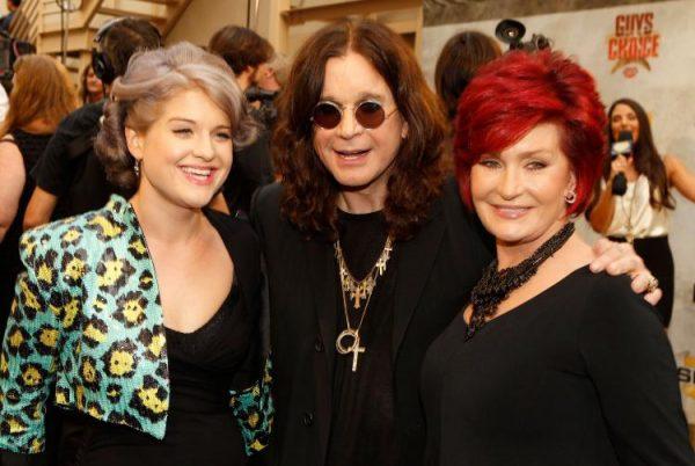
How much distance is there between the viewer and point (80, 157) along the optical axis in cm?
343

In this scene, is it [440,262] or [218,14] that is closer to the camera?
[440,262]

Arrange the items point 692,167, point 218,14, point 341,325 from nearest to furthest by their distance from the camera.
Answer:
point 341,325
point 692,167
point 218,14

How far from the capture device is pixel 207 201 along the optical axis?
232 cm

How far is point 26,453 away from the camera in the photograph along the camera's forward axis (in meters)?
2.32

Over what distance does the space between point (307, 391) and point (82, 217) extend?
828 mm

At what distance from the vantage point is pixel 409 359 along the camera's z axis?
7.39 feet

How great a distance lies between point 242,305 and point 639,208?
3.81 meters

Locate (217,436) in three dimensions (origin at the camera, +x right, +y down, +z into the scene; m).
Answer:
(-0.39, 0.60, 2.35)

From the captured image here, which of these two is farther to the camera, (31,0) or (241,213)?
(31,0)

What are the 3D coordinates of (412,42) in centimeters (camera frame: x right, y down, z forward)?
(76, -220, 918)

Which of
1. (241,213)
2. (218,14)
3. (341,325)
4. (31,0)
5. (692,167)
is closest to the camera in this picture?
(341,325)

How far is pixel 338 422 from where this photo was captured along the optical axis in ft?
7.45

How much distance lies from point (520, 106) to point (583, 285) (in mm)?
436

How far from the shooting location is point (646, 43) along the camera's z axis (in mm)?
5176

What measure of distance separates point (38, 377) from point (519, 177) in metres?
1.46

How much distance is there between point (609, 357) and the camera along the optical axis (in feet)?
5.24

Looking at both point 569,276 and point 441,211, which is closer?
point 569,276

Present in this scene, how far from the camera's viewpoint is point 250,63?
430cm

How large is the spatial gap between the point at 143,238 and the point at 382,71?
0.87 metres

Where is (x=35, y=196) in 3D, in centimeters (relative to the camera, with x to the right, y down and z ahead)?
(-141, -16, 359)

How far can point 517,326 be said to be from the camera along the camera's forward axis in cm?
180

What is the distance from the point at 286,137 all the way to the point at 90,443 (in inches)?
43.2
